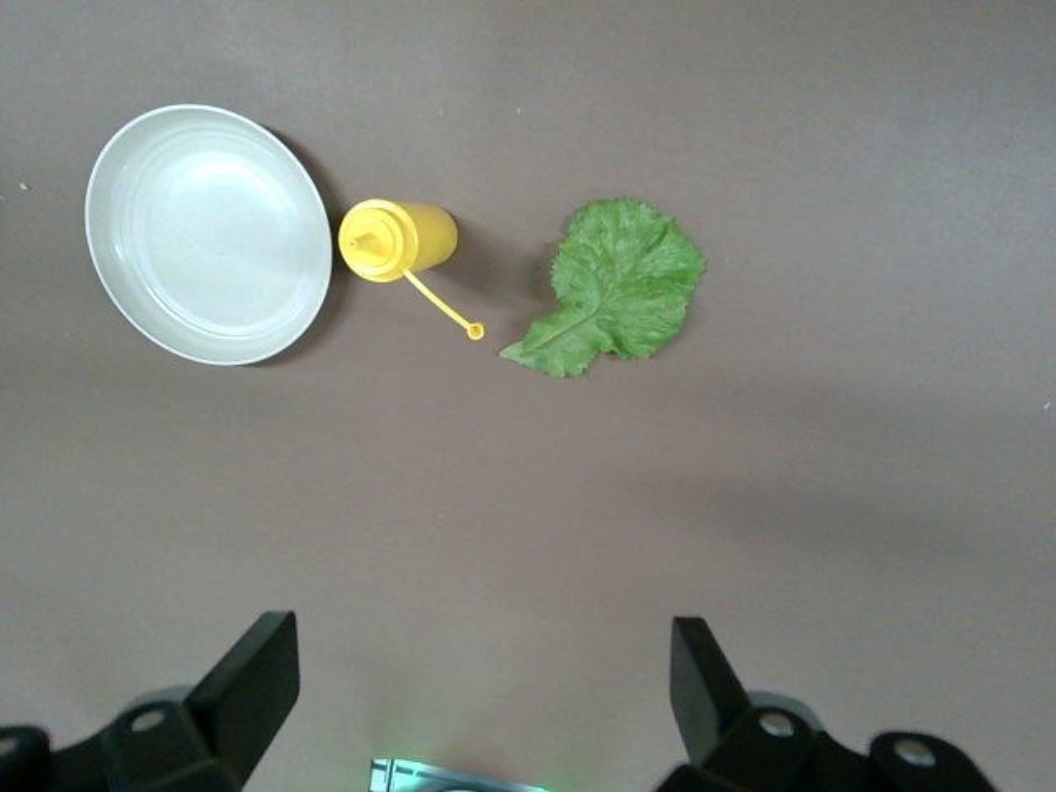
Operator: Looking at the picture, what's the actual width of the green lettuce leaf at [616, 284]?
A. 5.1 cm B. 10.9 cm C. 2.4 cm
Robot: B.
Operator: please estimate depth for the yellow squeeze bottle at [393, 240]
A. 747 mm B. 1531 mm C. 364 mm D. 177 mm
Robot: C.
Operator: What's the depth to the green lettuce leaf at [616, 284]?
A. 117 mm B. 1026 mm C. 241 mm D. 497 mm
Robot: D.
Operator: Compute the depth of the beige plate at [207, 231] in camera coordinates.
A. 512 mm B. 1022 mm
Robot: A.
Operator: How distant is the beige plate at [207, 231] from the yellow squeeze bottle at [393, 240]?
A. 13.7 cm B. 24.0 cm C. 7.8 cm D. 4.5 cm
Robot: B.
